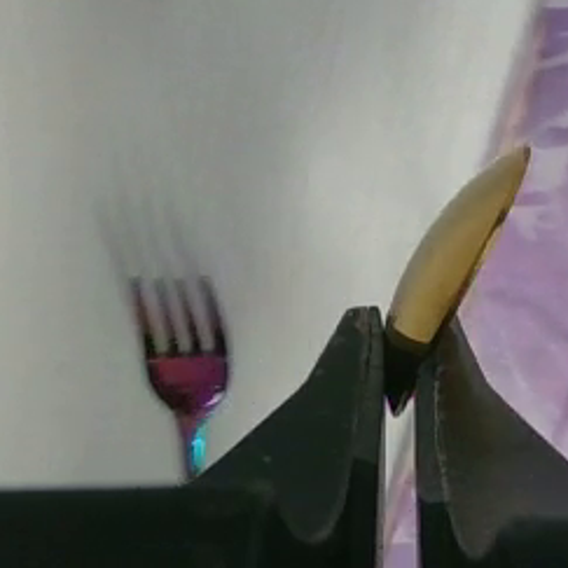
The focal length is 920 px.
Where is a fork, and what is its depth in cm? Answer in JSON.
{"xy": [178, 316], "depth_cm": 27.7}
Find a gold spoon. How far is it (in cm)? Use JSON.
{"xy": [447, 258], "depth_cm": 11.6}
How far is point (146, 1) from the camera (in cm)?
23.8
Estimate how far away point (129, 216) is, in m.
0.26
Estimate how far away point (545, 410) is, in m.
0.30
